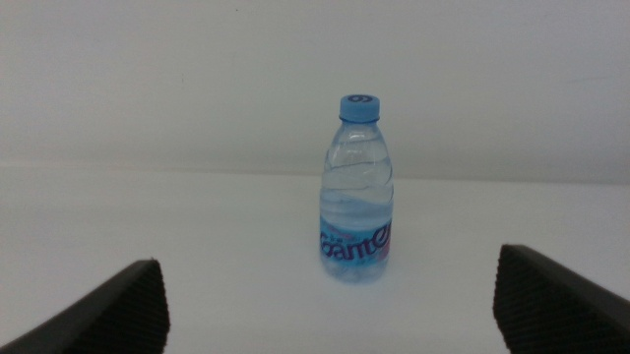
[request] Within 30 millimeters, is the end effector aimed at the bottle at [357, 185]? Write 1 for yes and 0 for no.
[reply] 0
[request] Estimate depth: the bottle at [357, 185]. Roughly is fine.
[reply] 349 millimeters
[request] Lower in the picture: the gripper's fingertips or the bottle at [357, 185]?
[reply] the gripper's fingertips
